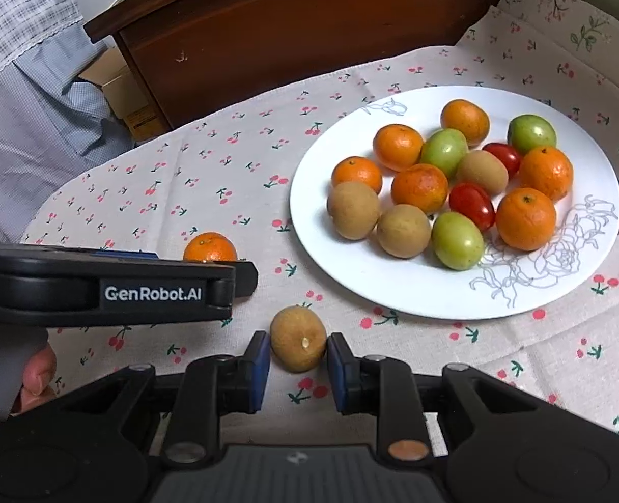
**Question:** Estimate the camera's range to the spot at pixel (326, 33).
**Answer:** 35.9 centimeters

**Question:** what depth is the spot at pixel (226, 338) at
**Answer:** 19.4 centimeters

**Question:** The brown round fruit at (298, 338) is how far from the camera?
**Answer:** 14.2 centimeters

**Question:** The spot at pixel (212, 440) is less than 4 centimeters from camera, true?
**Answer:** no

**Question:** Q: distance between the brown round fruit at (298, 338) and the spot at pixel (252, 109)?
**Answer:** 28.2 centimeters

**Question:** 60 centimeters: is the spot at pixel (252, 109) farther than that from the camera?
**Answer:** no

